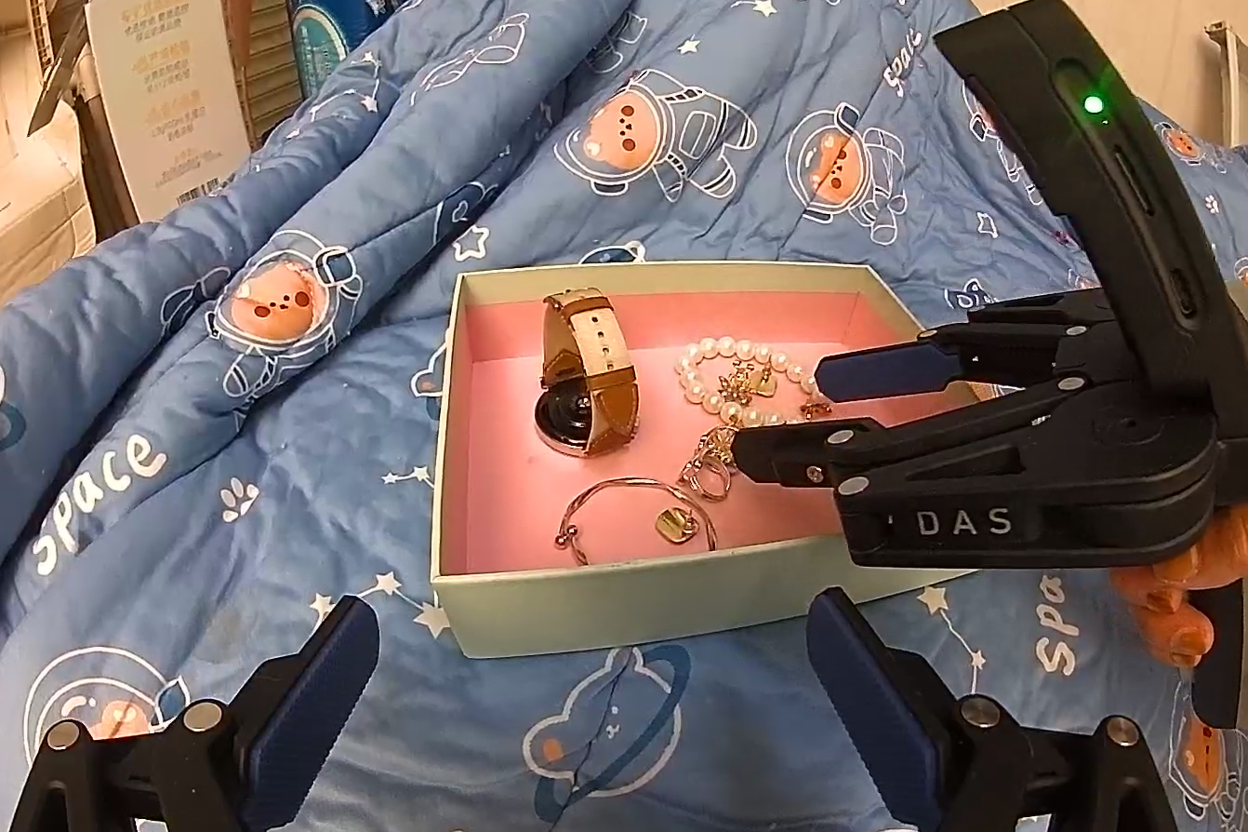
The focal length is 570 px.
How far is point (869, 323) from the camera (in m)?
0.256
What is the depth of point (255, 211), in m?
0.228
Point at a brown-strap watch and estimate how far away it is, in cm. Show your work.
Location: (582, 337)
Opposite edges: (587, 288), (587, 455)
Size in pixels = 455 - 288 = 167 px
Physical size ~ 6.1 cm
Depth = focal length * physical size / size in pixels = 570 * 6.1 / 167 = 20.8 cm
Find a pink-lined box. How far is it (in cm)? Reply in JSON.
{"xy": [514, 593], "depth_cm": 13.7}
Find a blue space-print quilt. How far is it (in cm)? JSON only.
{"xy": [122, 497], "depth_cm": 15.8}
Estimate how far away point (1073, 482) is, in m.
0.072
